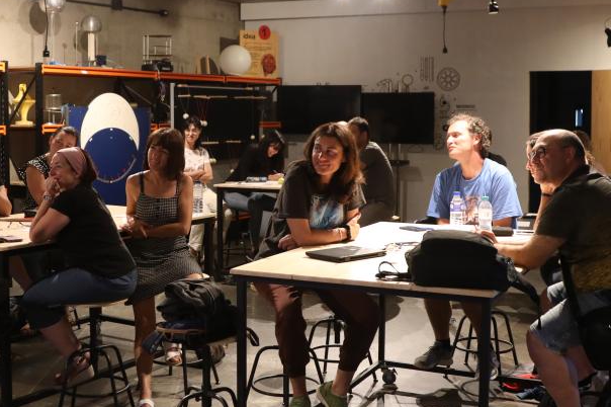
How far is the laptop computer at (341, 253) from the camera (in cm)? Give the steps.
Opposite edges: (305, 253), (386, 253)
Physical span ~ 35.9 cm
Apparent span = 386 - 305 = 81 px
Focal length ~ 840 px
Distance = focal length * physical span / apparent span = 840 * 35.9 / 81 = 372.3 cm
